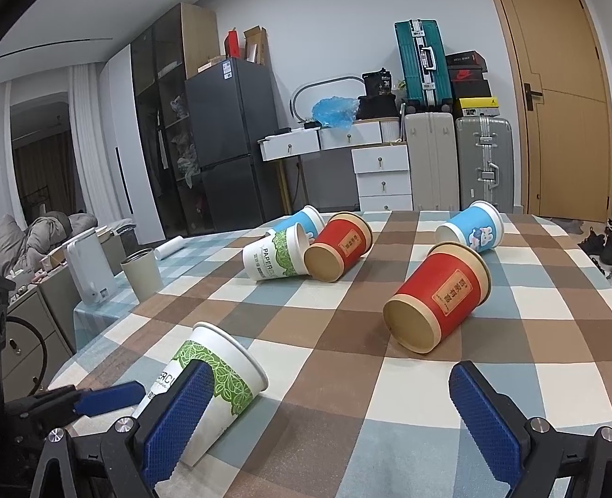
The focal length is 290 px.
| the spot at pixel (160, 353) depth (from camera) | 28 centimetres |
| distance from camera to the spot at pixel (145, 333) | 33 centimetres |
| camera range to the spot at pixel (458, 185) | 153 centimetres |
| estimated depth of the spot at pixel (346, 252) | 36 centimetres |
